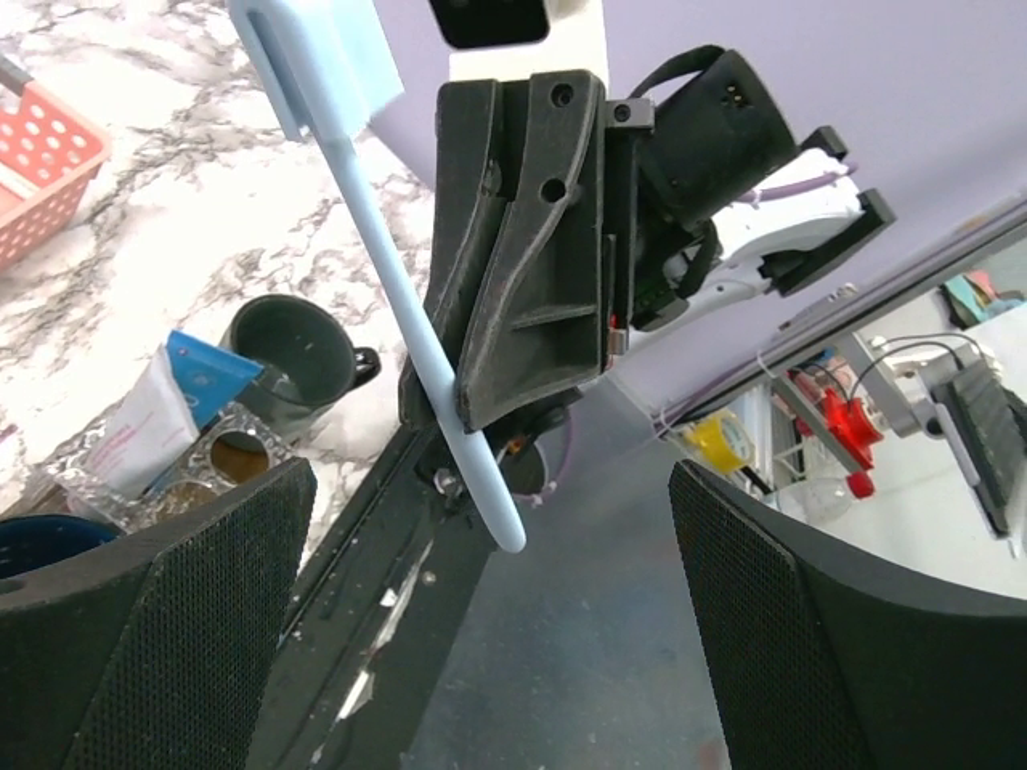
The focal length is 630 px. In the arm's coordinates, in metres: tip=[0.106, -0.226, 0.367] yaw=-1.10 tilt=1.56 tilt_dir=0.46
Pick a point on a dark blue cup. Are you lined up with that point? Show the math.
Dark blue cup: pixel (34, 541)
Spot straight below the gripper: (111, 725)
Error right in the picture ~ -0.077 m
Error up in the picture ~ 0.056 m
Picture right, in the arm's axes = (cos(yaw), sin(yaw)) = (cos(-1.10), sin(-1.10)) = (0.454, -0.891)
Picture up, in the arm's axes = (-sin(yaw), cos(yaw)) = (0.891, 0.454)
Move = error right * picture right + error up * picture up = -0.077 * (0.454, -0.891) + 0.056 * (0.891, 0.454) = (0.015, 0.094) m
New position = tip + move = (0.106, -0.226) + (0.015, 0.094) = (0.121, -0.132) m
Distance to move = sqrt(0.015**2 + 0.094**2) = 0.095 m
Lined up (within 0.02 m)? 0.095 >= 0.02, so no
